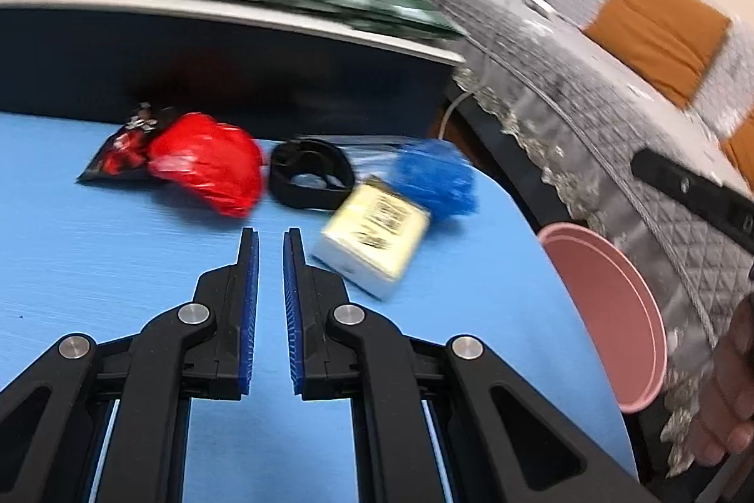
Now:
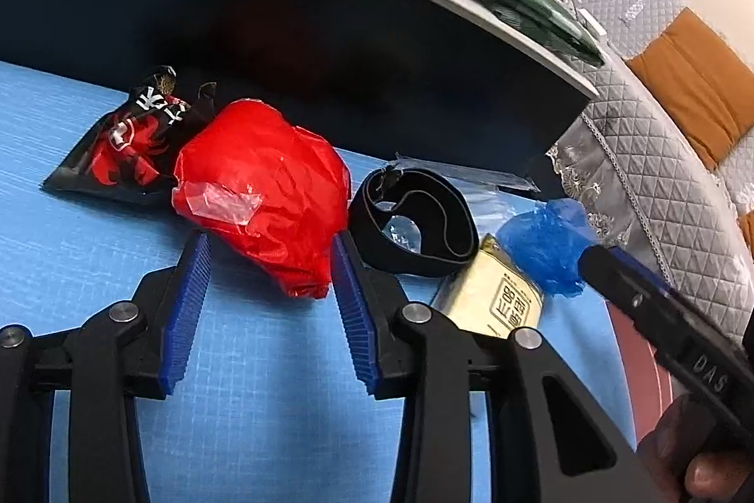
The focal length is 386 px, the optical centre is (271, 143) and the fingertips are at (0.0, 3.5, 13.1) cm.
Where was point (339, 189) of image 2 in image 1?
[251, 156]
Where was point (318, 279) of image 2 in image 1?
[237, 202]
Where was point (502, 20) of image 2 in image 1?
[357, 29]
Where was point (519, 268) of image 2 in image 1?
[397, 193]
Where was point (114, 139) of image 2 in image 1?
[117, 146]
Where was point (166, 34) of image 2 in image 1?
[139, 83]
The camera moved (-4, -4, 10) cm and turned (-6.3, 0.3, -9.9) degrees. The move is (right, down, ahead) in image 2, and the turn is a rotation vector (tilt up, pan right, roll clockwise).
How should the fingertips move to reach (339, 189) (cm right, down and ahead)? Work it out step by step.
Same point in image 1: (251, 156)
Lens distortion: small
With the camera's turn undone = (251, 156) rotated by (6.3, -0.3, 9.9) degrees = (251, 110)
Parallax in x = 251 − 339 = -88 px
Pixels from centre = 251 − 271 = -20 px
Depth = (focal length × move right − pixels from centre × move ahead) / parallax = (386 × (-4) − (-20) × 10) / (-88) = (-1544 − (-200)) / (-88) = -1344 / (-88) = 15.3 cm
Right of the camera = (x − centre x) × depth / focal length = (339 − 271) × 15.3 / 386 = 2.7 cm
Down from the camera = (y − centre y) × depth / focal length = (189 − 143) × 15.3 / 386 = 1.8 cm
From the fingertips = (right, down, depth) − fingertips = (2.7, 1.8, 15.3) − (0.0, 3.5, 13.1) = (2.7, -1.7, 2.2) cm
Would the fingertips close on that exact spot? no
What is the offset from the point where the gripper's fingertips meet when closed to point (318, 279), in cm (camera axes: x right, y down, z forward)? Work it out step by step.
Same point in image 1: (237, 202)
Lens distortion: small
With the camera's turn undone = (237, 202) rotated by (6.3, -0.3, 9.9) degrees = (229, 153)
Parallax in y = 153 − 279 = -126 px
Pixels from centre = 153 − 143 = 10 px
Depth = (focal length × move down − pixels from centre × move ahead) / parallax = (386 × (-4) − 10 × 10) / (-126) = (-1544 − 100) / (-126) = -1644 / (-126) = 13.0 cm
Right of the camera ≈ 1.7 cm
Down from the camera ≈ 4.8 cm
From the fingertips = (right, down, depth) − fingertips = (1.7, 4.8, 13.0) − (0.0, 3.5, 13.1) = (1.7, 1.3, -0.1) cm
Would the fingertips close on that exact spot? maybe
